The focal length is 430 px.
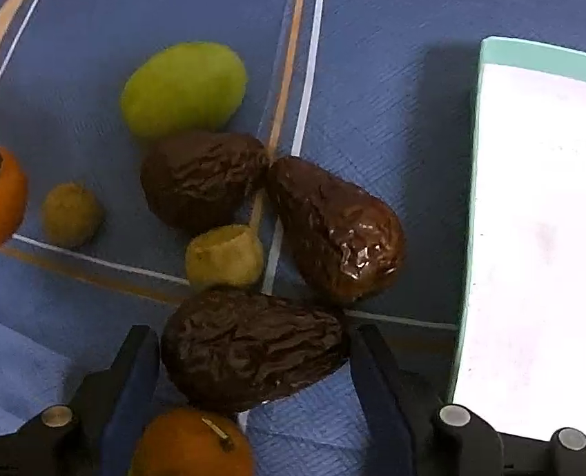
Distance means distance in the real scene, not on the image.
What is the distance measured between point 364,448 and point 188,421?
0.186ft

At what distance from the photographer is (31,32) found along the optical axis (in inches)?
8.49

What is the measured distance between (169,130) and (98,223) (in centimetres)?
4.9

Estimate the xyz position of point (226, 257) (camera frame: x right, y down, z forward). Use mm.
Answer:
(-21, 6, 131)

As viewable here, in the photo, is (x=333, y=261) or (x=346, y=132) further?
(x=346, y=132)

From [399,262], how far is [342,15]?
120 millimetres

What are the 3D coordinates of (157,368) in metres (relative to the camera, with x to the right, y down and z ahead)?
(-0.036, 0.036, 0.107)

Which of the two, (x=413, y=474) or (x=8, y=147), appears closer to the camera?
(x=413, y=474)

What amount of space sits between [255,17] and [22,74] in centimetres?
14.6

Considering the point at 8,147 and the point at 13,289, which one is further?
the point at 8,147

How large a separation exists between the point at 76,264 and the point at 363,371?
0.403 feet

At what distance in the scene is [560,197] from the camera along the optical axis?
0.442 feet

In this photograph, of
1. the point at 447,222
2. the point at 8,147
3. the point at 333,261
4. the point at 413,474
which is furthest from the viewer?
the point at 8,147

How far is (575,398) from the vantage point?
0.373ft

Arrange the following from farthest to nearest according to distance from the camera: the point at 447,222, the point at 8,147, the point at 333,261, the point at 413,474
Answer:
the point at 8,147, the point at 447,222, the point at 333,261, the point at 413,474

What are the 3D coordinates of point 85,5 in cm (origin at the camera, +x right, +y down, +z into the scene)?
(-12.7, -14.5, 21.1)

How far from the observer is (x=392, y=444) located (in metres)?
0.08

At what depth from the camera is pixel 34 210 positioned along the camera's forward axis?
0.17 meters

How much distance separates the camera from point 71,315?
5.97 inches

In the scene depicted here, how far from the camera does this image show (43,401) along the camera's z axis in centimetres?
14.2

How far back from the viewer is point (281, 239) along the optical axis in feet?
0.49

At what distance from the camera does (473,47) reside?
0.16 meters

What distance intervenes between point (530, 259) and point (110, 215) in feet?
0.53
